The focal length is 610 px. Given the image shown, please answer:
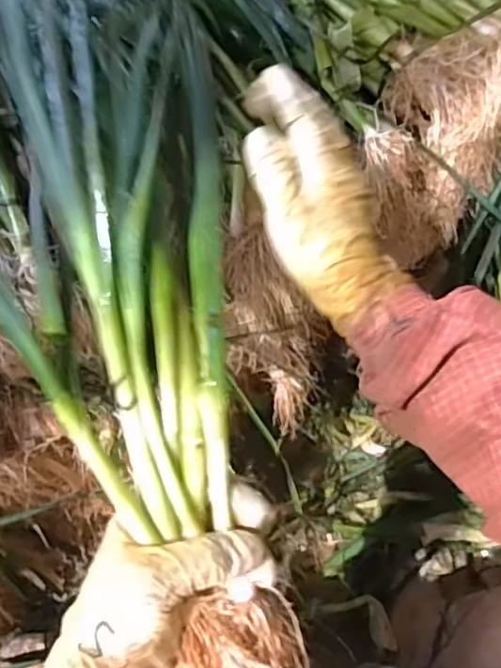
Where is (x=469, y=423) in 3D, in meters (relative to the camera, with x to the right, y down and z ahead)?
(0.110, 0.045, 0.313)

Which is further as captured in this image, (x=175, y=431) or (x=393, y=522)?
(x=393, y=522)

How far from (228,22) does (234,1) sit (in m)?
0.02

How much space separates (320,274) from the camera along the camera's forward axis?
362 millimetres

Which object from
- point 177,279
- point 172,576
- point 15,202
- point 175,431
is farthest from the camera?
point 15,202

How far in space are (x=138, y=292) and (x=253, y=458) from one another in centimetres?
41.9

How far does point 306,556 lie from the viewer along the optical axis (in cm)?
71.9

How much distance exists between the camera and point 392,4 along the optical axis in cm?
60.9

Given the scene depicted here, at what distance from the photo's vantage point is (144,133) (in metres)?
0.38

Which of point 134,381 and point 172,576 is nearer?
point 172,576

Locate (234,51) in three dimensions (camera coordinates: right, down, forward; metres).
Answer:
(-0.016, -0.269, 0.581)

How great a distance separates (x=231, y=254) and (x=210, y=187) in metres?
0.15

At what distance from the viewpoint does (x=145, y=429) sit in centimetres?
32.3

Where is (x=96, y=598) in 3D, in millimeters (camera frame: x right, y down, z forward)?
(-76, 130, 300)

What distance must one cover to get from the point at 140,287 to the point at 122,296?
0.037 feet

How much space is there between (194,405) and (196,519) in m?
0.06

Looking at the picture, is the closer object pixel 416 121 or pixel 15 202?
pixel 15 202

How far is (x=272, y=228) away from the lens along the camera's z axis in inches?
14.60

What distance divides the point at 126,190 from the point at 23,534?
0.34 m

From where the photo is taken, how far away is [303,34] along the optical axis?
0.59 meters

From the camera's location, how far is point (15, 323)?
33.7 cm

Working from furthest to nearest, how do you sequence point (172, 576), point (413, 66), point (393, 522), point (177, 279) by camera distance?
point (393, 522), point (413, 66), point (177, 279), point (172, 576)

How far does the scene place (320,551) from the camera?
713 mm
